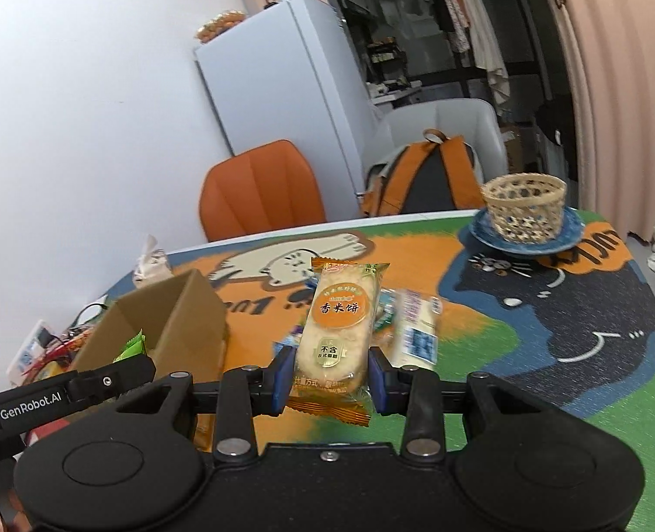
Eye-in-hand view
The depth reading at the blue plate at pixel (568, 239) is 31 cm.
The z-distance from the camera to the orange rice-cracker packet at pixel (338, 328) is 14 cm.
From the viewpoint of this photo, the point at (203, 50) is 106 cm away.
